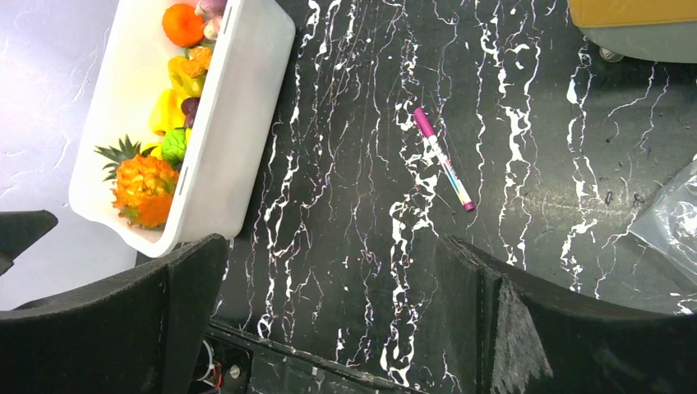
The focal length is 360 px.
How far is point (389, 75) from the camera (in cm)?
47.9
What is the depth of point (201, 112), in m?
0.440
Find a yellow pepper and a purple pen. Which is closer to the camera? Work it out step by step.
Yellow pepper: pixel (168, 118), depth ≈ 63.0 cm
Purple pen: pixel (419, 116), depth ≈ 43.7 cm
Depths: 43.7 < 63.0
Answer: purple pen
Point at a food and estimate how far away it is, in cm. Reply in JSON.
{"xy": [182, 24], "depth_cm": 62.4}
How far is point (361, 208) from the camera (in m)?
0.474
